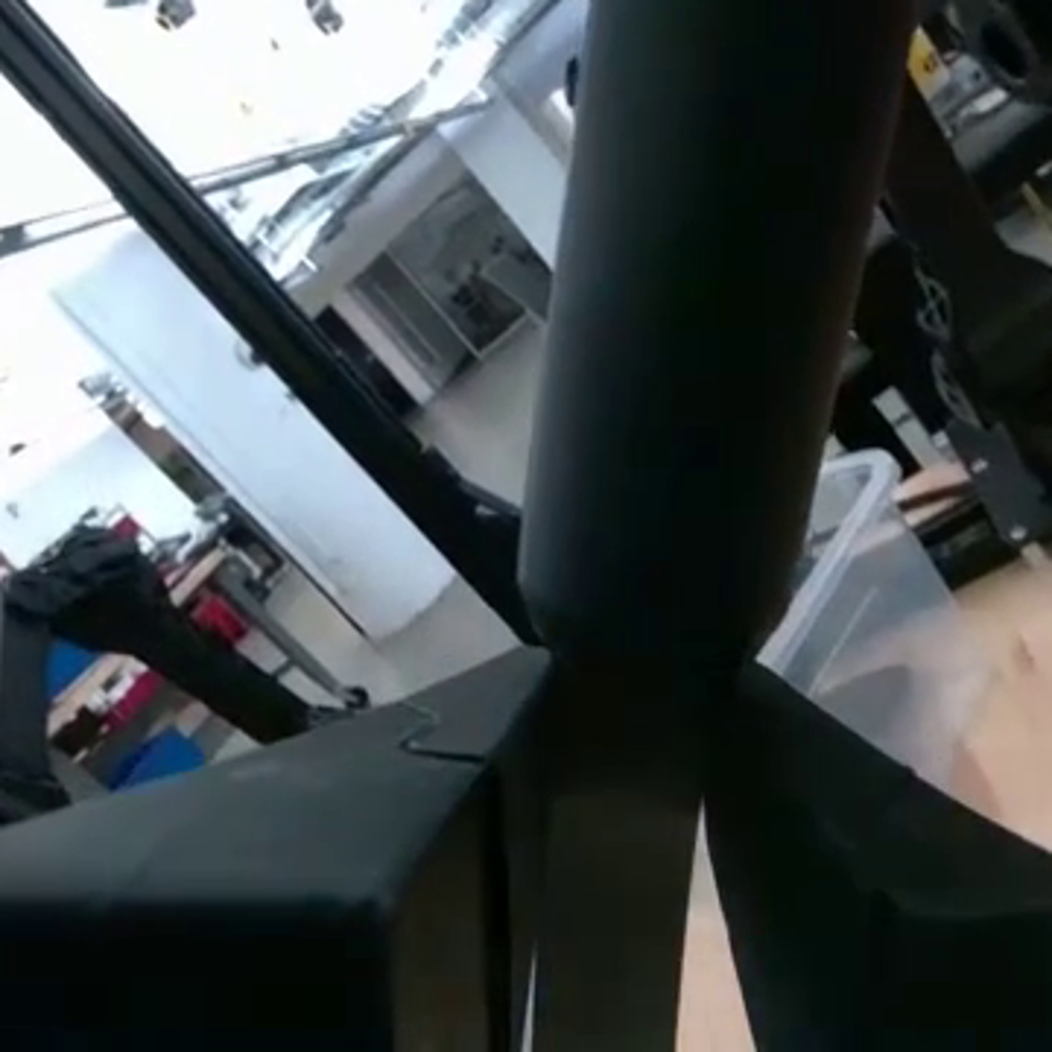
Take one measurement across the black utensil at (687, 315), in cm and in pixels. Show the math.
Physical size ≈ 2.5 cm
Opposite edges: (554, 298), (841, 336)
Apparent size = √((841 − 554)² + (336 − 298)²) = 290 px
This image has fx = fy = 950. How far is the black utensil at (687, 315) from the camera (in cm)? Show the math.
Distance = focal length × physical size / apparent size = 950 × 2.5 / 290 = 8.2 cm
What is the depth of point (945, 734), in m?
0.521
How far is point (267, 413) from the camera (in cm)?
430.5
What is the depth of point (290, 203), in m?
4.873
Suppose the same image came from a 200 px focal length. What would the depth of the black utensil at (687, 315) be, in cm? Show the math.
Distance = focal length × physical size / apparent size = 200 × 2.5 / 290 = 1.7 cm
